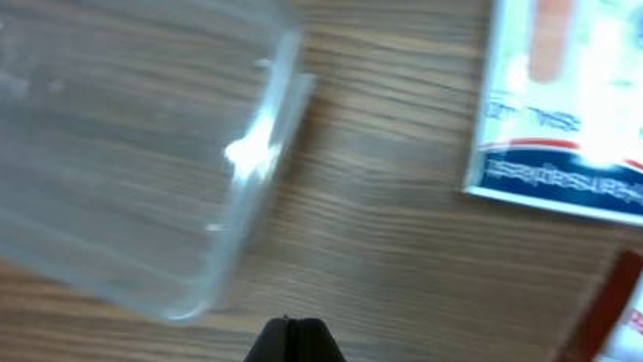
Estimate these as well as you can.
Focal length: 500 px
Where along the depth axis is the spot at (99, 28), counting from the camera (millimetres)? A rough figure will do.
About 293 mm
Estimate the distance from the camera to the spot at (415, 269). Give it in millimetres. A rough figure will do.
About 273 mm
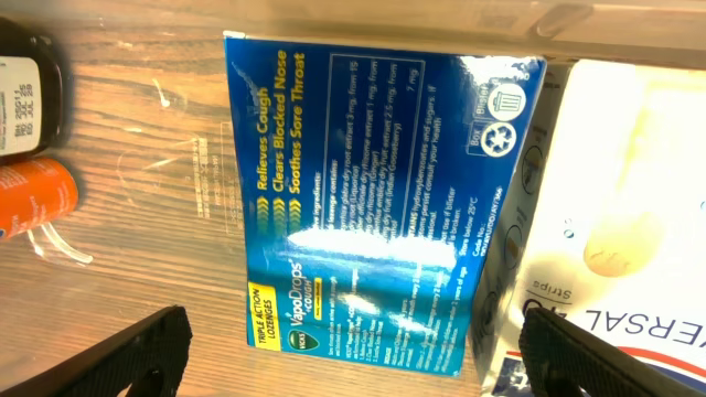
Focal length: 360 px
Where along the depth axis is the spot at (327, 331), counting from the camera (millimetres)? A rough figure will do.
About 123 mm
Estimate the distance from the camera to the spot at (459, 67). Give it in millimetres. A rough figure will do.
About 89 mm
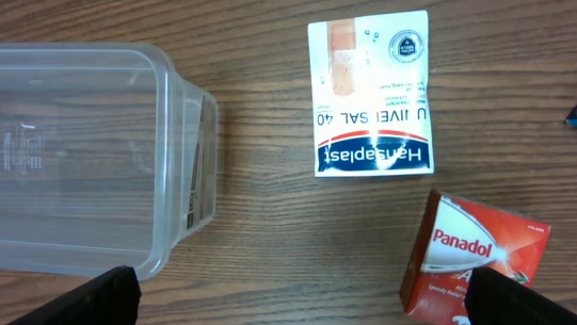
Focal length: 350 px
Where along the depth axis is the spot at (327, 323), counting from the camera (millimetres)? A rough figure will do.
About 275 mm
Estimate the distance from the camera to the spot at (252, 199). Give it in millimetres. A rough figure will do.
About 285 mm
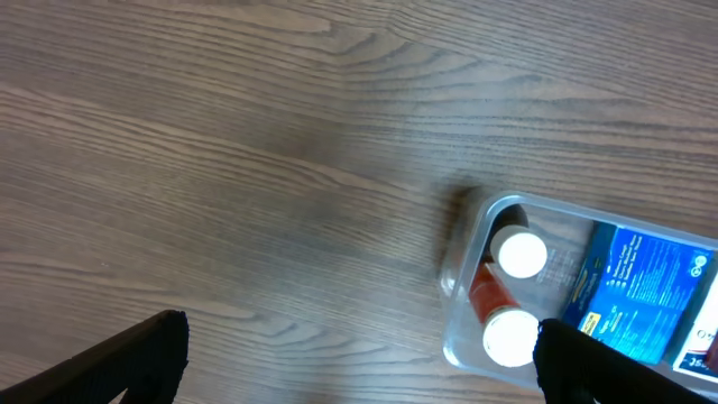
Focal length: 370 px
Where along the depth axis is the spot at (173, 327), counting from the camera (millimetres)? A rough figure will do.
About 89 mm
Estimate the distance from the camera to the spot at (684, 200). Give it in millimetres. A rough figure will do.
About 324 mm
